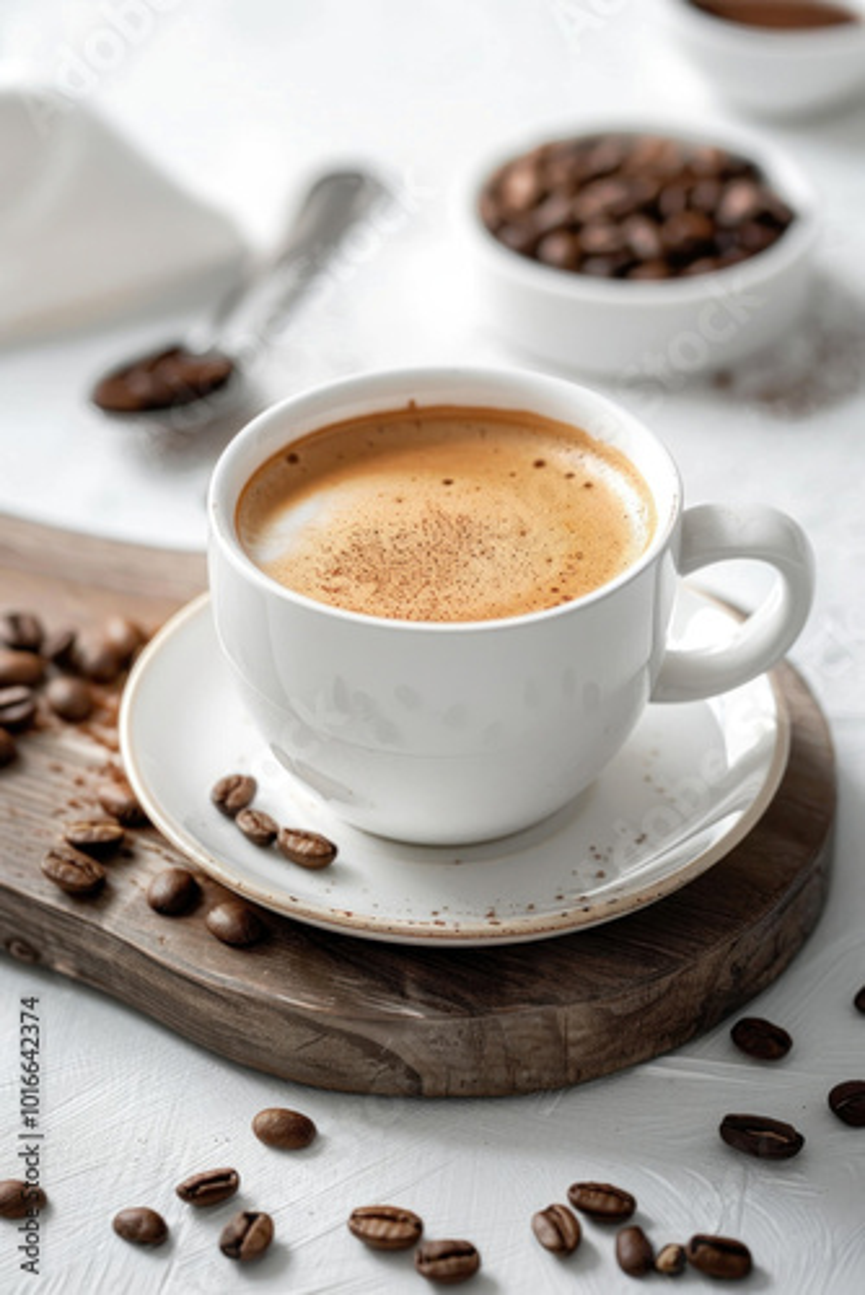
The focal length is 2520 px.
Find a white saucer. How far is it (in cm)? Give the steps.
Position in the image: (451, 887)
Endpoints: (135, 788), (752, 819)
Span in the image = √((752 − 135)² + (819 − 788)²) = 618 px
Actual span ≈ 13.2 cm
Depth = focal length × actual span / span in the image = 2520 × 13.2 / 618 = 53.8 cm
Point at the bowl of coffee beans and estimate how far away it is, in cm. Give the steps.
Position in the image: (640, 249)
Endpoints: (470, 249), (811, 249)
Span in the image = 811 − 470 = 341 px
Actual span ≈ 9.8 cm
Depth = focal length × actual span / span in the image = 2520 × 9.8 / 341 = 72.4 cm
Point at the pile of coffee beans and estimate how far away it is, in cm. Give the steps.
Position in the image: (633, 208)
Endpoints: (480, 203), (793, 216)
Span in the image = √((793 − 480)² + (216 − 203)²) = 313 px
Actual span ≈ 9.2 cm
Depth = focal length × actual span / span in the image = 2520 × 9.2 / 313 = 74.1 cm
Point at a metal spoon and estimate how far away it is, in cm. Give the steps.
Position in the image: (242, 314)
Endpoints: (128, 420), (376, 180)
Span in the image = √((376 − 128)² + (420 − 180)²) = 345 px
Actual span ≈ 10.1 cm
Depth = focal length × actual span / span in the image = 2520 × 10.1 / 345 = 73.8 cm
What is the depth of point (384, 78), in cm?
88.0
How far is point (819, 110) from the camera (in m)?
0.835
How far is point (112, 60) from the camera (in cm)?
86.7
